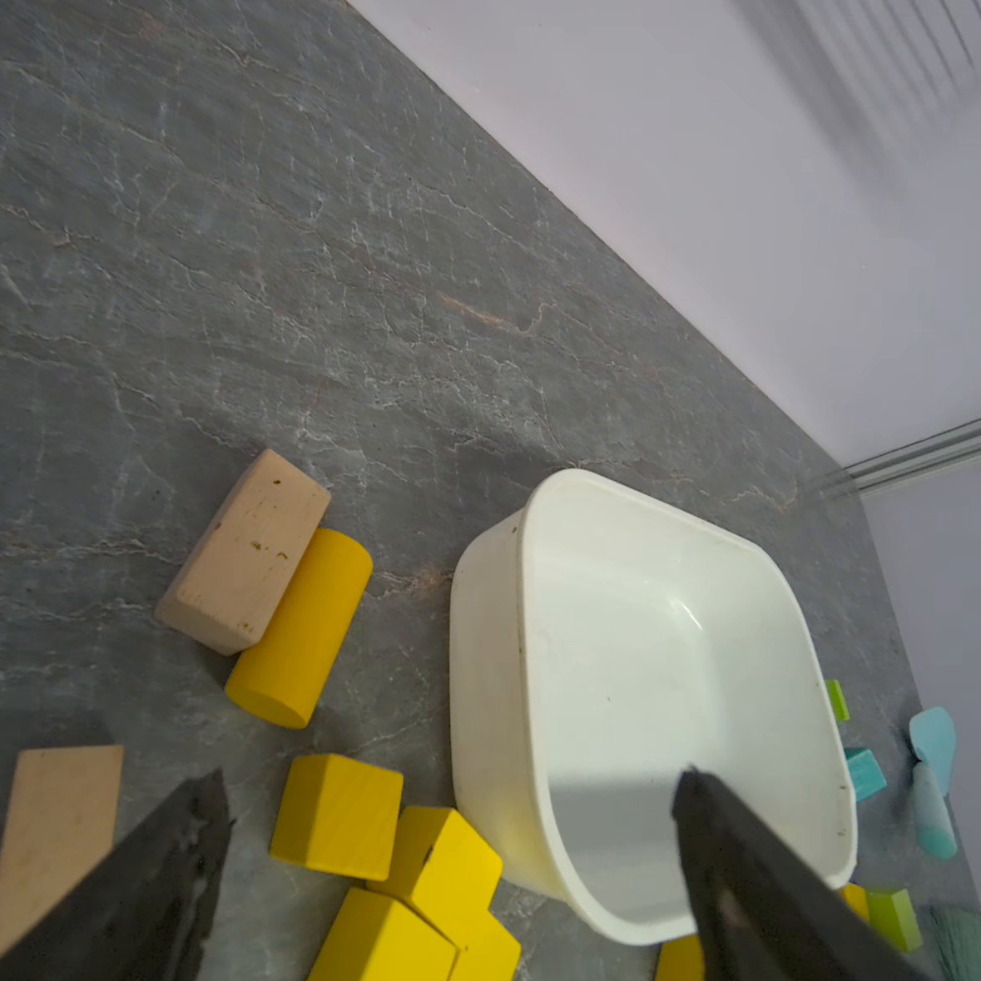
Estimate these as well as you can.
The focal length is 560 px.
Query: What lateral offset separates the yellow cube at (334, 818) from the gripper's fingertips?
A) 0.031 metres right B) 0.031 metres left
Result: B
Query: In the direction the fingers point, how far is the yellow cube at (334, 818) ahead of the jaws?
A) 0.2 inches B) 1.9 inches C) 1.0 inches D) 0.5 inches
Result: B
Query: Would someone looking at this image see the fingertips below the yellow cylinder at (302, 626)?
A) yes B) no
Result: A
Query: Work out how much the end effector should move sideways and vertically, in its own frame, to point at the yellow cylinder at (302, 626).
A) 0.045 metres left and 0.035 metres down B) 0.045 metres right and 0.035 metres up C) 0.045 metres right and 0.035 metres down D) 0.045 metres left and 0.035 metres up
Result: A
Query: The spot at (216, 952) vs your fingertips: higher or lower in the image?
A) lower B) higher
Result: A
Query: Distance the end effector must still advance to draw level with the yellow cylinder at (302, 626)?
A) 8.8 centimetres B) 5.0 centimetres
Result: A
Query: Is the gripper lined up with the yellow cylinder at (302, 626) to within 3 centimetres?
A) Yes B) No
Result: B
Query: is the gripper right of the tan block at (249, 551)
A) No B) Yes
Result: B
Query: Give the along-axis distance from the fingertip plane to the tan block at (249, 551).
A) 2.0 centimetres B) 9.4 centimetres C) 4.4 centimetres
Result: B
